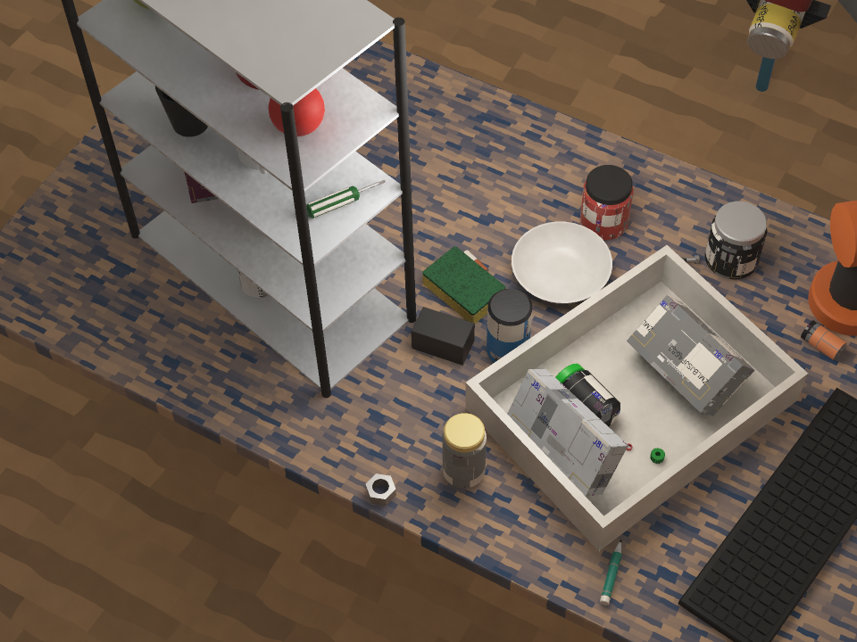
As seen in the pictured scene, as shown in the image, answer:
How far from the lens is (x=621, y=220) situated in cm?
238.9

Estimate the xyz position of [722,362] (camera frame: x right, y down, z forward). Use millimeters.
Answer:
(427, 60, 2180)

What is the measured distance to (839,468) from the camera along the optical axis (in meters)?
2.172

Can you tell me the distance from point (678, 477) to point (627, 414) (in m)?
0.154

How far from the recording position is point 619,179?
2361mm

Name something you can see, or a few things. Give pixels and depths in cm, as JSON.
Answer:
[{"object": "jar", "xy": [607, 201], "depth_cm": 234.3}, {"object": "box", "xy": [567, 432], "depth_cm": 211.3}]

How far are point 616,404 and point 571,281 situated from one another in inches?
10.59

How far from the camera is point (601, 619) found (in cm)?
206.6

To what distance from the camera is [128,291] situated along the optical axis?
7.825 ft

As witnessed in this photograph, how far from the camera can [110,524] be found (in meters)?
2.882

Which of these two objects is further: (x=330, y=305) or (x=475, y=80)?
(x=475, y=80)

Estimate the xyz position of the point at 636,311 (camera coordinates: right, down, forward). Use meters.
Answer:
(0.325, -0.015, 2.345)

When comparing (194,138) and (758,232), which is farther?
(758,232)

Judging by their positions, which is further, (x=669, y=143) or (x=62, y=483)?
(x=669, y=143)

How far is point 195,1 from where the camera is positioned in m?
1.836

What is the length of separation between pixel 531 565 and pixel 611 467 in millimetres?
180

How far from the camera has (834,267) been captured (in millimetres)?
2346

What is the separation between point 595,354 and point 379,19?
2.343ft
